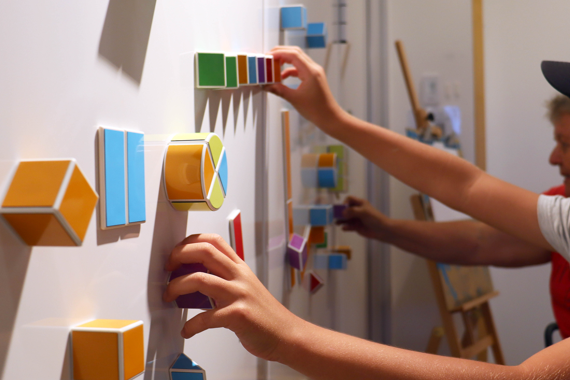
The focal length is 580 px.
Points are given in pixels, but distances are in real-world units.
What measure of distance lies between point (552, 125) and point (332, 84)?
1472 millimetres

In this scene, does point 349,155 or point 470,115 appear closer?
point 349,155

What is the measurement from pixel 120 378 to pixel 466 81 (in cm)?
220

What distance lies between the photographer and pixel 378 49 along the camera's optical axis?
7.10 feet

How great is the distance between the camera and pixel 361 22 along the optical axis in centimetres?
176

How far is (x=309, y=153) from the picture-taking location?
1.16m

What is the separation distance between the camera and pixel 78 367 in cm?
37

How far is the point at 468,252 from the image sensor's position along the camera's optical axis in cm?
165

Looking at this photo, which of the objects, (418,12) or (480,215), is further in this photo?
(418,12)

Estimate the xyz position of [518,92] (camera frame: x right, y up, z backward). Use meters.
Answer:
(0.99, 0.41, -2.41)

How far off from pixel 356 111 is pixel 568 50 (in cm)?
126

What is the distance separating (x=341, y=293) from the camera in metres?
1.43

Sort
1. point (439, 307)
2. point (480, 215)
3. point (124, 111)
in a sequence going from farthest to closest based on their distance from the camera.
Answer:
point (439, 307)
point (480, 215)
point (124, 111)

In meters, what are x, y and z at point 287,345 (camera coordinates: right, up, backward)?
(0.00, -0.14, -0.51)

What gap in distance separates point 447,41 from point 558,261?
1.09 metres

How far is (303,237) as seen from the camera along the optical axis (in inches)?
40.4

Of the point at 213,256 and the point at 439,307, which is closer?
the point at 213,256

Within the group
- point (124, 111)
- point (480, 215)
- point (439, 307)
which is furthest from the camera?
point (439, 307)

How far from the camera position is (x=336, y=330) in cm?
134

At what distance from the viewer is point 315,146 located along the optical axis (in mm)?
1214

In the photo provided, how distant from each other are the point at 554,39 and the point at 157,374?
2387 mm

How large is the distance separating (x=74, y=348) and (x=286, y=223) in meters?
0.61

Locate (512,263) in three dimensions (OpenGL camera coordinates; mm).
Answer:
(673, -219, -1661)
